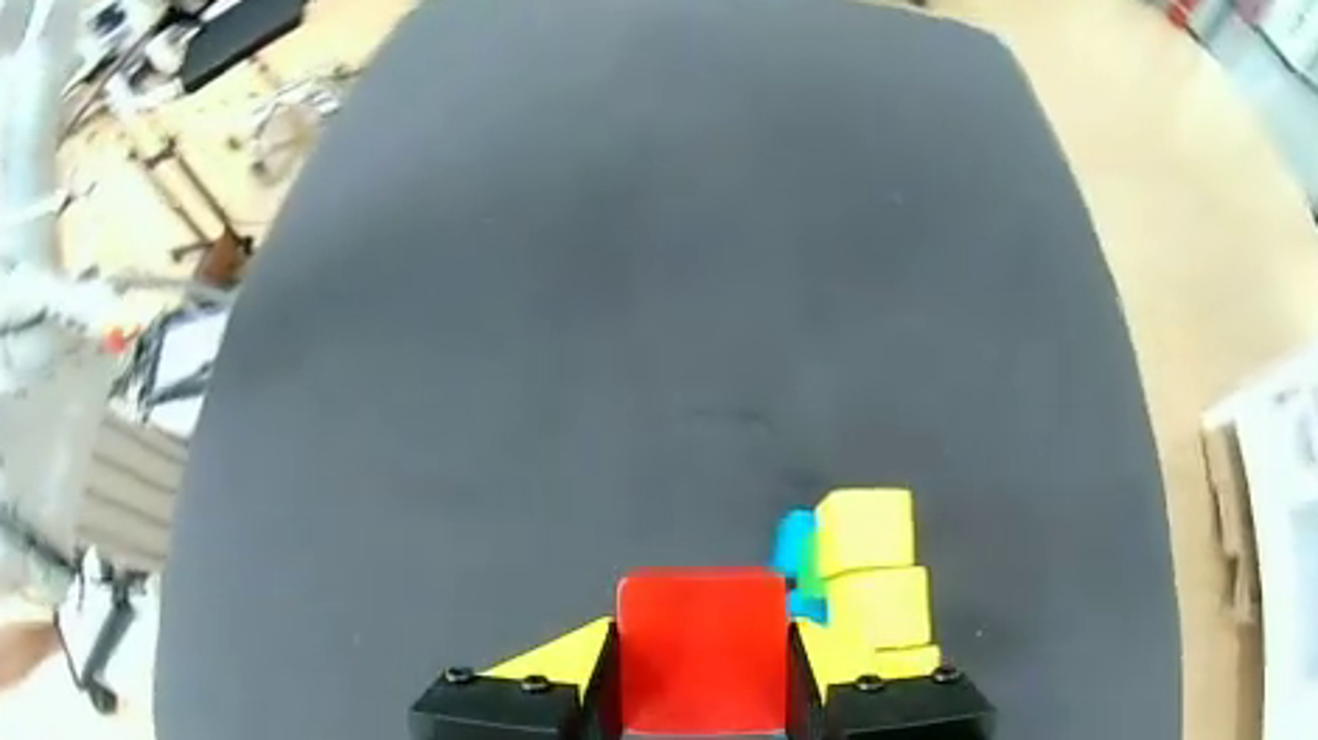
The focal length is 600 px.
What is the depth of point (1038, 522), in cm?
31.4
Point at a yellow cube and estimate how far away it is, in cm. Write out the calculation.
Location: (865, 522)
Edges: (817, 532), (912, 532)
Apparent size = 912 - 817 = 95 px
True size ~ 3.7 cm
Depth = focal length * true size / apparent size = 600 * 3.7 / 95 = 23.4 cm
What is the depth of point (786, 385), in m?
0.335
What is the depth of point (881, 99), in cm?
44.5
